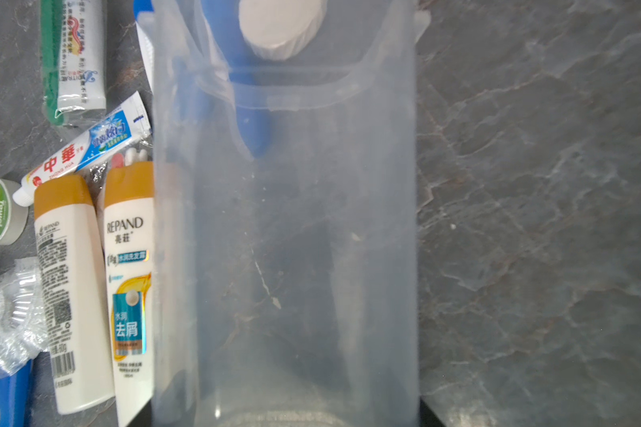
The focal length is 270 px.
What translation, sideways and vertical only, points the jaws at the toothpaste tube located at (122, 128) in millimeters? left 100; up 67
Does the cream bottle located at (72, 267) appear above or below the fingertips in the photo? above
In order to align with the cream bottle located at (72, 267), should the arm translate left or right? left
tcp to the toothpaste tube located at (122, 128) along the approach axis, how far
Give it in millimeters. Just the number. 109
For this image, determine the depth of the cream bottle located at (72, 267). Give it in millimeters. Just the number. 145
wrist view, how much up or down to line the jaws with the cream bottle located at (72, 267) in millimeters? up 7
